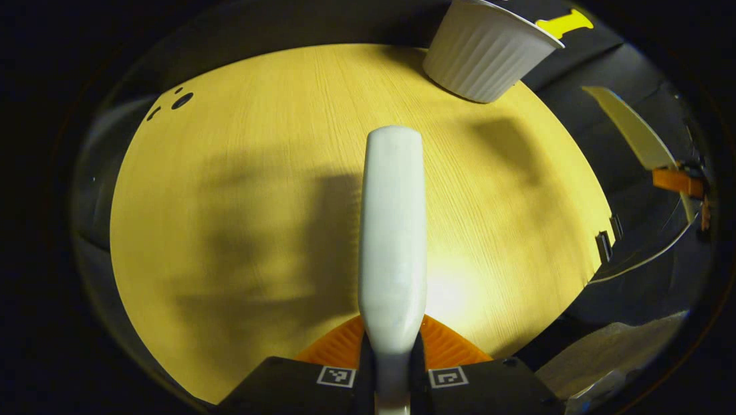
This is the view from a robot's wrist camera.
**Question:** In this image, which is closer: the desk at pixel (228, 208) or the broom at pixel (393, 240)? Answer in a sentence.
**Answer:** Of the desk at pixel (228, 208) and the broom at pixel (393, 240), the camera is closer to the broom.

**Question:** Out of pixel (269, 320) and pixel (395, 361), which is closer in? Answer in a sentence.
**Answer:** Comparing pixel (269, 320) and pixel (395, 361), the smaller distance from the camera belongs to pixel (395, 361).

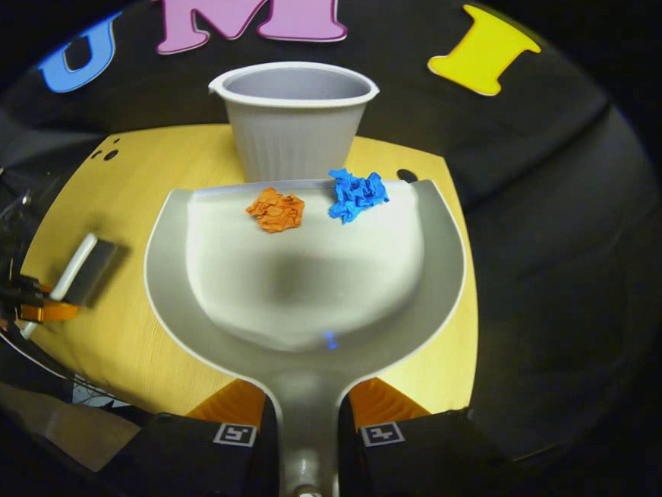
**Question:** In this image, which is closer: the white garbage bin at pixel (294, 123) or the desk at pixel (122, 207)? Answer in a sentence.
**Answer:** Of the white garbage bin at pixel (294, 123) and the desk at pixel (122, 207), the camera is closer to the white garbage bin.

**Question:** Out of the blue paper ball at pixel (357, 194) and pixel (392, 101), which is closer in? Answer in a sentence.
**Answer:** Comparing the blue paper ball at pixel (357, 194) and pixel (392, 101), the smaller distance from the camera belongs to the blue paper ball at pixel (357, 194).

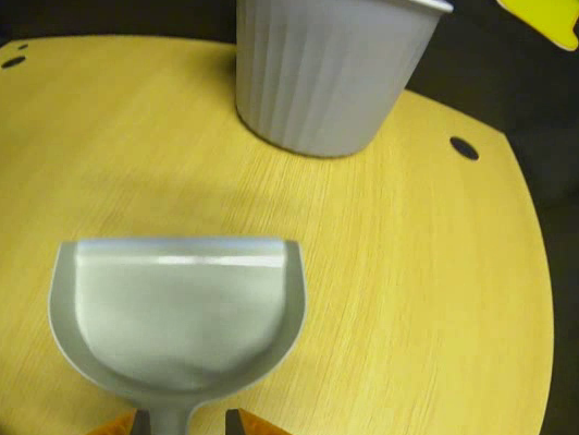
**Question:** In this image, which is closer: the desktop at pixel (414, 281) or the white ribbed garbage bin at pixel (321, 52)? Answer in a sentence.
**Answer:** Of the desktop at pixel (414, 281) and the white ribbed garbage bin at pixel (321, 52), the camera is closer to the white ribbed garbage bin.

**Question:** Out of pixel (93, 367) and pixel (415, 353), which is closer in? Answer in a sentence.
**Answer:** Comparing pixel (93, 367) and pixel (415, 353), the smaller distance from the camera belongs to pixel (93, 367).

